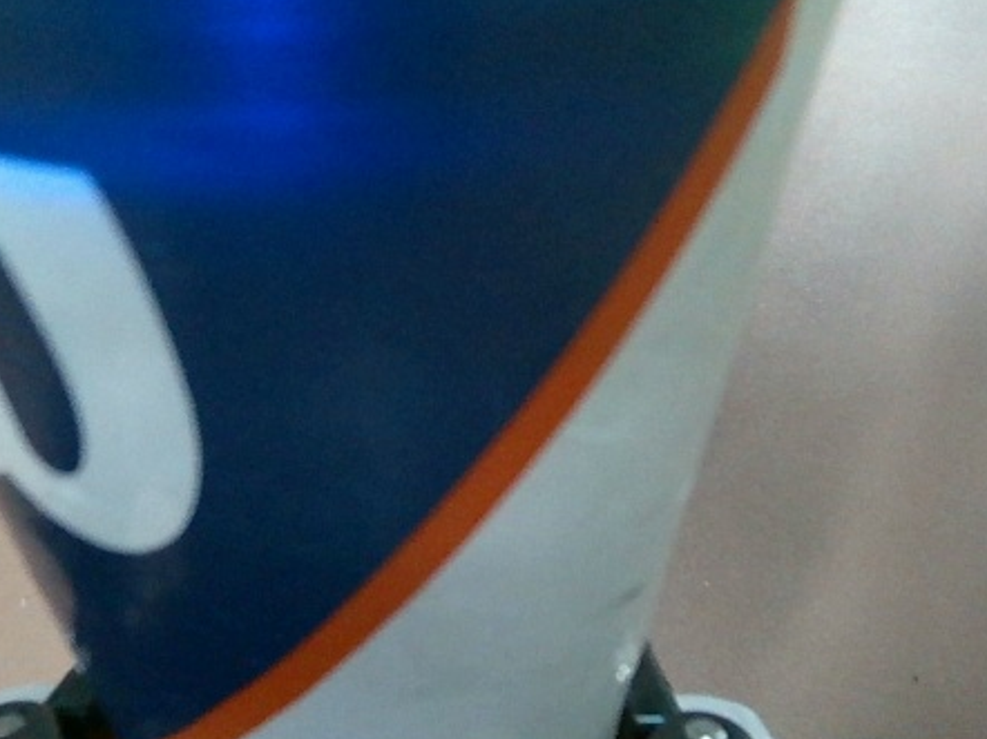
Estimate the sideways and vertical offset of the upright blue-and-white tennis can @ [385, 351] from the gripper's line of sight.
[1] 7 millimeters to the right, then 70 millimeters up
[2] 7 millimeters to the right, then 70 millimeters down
[1] 7 millimeters to the right, then 70 millimeters up
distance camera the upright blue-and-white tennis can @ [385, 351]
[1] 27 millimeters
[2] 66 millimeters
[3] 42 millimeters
[2] 66 millimeters
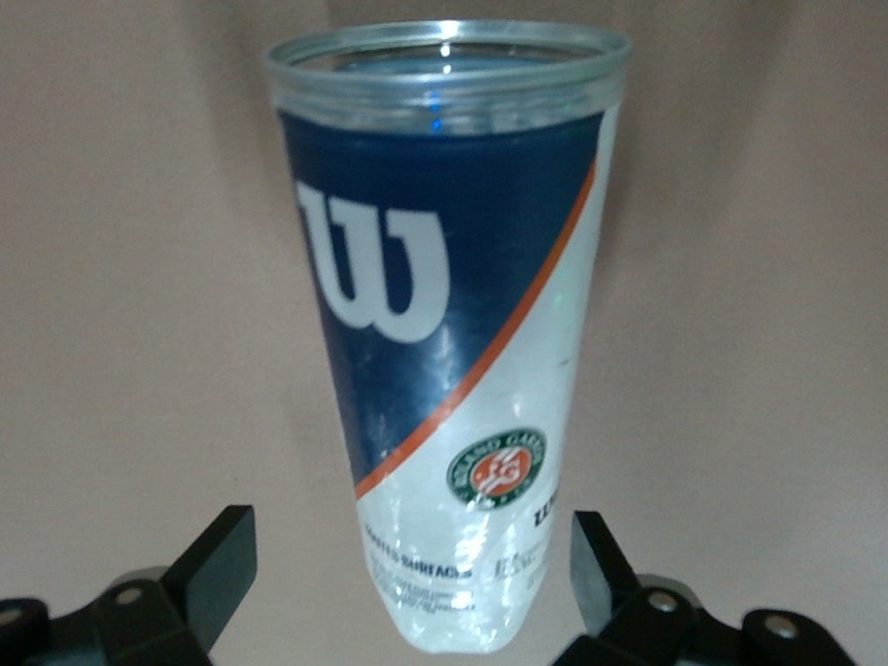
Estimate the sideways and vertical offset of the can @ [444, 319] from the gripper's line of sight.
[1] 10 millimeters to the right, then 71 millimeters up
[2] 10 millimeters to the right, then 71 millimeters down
[1] 10 millimeters to the right, then 71 millimeters up
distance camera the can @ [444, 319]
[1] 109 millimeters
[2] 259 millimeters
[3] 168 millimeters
[1] 109 millimeters
